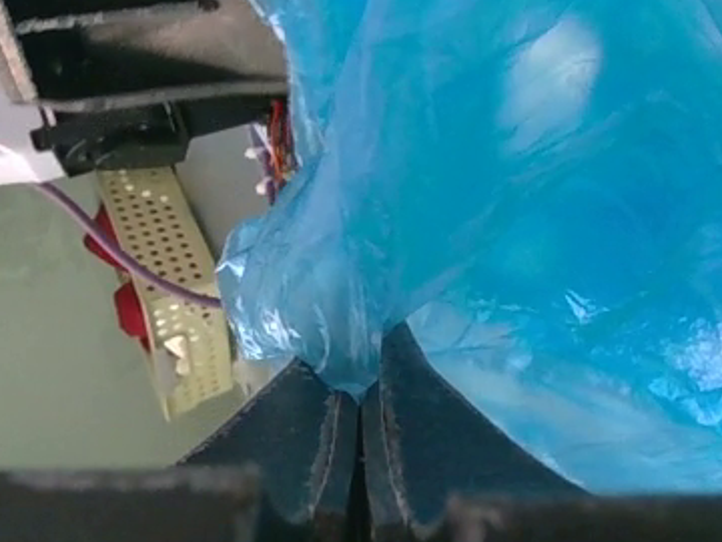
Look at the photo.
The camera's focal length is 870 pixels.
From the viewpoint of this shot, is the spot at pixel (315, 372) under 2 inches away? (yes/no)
No

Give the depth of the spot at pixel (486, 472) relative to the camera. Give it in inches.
The spot at pixel (486, 472) sits about 2.9 inches away.

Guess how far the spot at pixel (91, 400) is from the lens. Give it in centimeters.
115.2 centimeters, roughly.

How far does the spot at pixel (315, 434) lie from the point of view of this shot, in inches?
Roughly 3.3 inches from the viewpoint.

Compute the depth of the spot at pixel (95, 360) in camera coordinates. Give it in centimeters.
It's about 114.2 centimeters away.

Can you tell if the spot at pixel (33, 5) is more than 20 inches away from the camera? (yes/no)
No

